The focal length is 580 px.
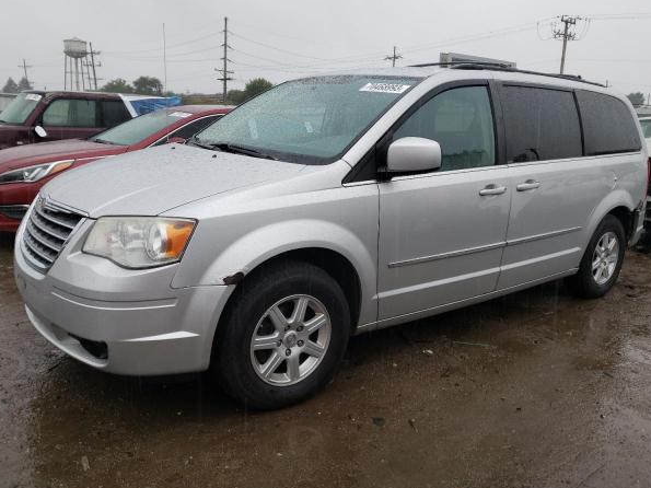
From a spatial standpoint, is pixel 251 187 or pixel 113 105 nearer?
pixel 251 187

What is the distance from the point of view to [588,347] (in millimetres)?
3981

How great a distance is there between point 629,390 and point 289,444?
2064 mm

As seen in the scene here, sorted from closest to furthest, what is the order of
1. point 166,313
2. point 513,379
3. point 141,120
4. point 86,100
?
1. point 166,313
2. point 513,379
3. point 141,120
4. point 86,100

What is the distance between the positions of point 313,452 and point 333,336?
2.02 feet

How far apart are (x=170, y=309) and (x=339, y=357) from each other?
1001mm

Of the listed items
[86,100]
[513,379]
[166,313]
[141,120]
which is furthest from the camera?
[86,100]

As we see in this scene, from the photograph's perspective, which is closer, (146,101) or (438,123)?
(438,123)

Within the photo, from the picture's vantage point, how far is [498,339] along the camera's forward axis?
4039 millimetres

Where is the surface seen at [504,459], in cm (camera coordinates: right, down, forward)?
(82, 98, 264)

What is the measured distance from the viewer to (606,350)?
3.94m

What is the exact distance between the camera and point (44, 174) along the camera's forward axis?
5.55 m

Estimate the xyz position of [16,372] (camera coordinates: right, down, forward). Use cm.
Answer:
(-172, 72, 327)

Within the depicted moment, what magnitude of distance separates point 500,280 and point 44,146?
5.02 m

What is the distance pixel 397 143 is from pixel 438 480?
5.30ft

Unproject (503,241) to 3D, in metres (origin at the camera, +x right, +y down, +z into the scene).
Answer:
(1.16, -0.02, 3.76)

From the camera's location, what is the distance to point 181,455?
8.47 ft

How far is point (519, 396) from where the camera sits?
127 inches

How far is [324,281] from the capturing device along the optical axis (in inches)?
115

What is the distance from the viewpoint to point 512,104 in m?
3.86

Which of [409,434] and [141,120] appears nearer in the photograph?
[409,434]

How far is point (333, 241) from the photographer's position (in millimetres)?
2888

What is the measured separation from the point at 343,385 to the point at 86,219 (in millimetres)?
1621
